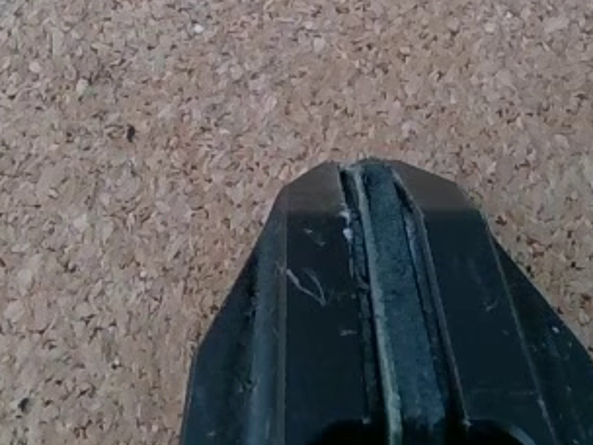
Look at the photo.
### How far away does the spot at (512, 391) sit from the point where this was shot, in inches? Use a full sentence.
Along the camera's viewing axis, the spot at (512, 391) is 2.4 in out.

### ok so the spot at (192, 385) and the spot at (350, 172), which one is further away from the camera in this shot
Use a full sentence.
When the spot at (192, 385) and the spot at (350, 172) are compared by camera distance, the farther is the spot at (350, 172).

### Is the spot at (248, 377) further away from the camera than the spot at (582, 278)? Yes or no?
no

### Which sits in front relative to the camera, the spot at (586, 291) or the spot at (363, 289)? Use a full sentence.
Measured from the camera, the closer of the spot at (586, 291) and the spot at (363, 289) is the spot at (363, 289).

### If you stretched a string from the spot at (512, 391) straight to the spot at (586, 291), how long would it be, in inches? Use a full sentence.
As the crow flies, the spot at (512, 391) to the spot at (586, 291) is 1.8 in.

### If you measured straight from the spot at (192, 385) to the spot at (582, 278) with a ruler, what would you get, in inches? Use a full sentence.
The 3D distance between the spot at (192, 385) and the spot at (582, 278) comes to 2.2 in.

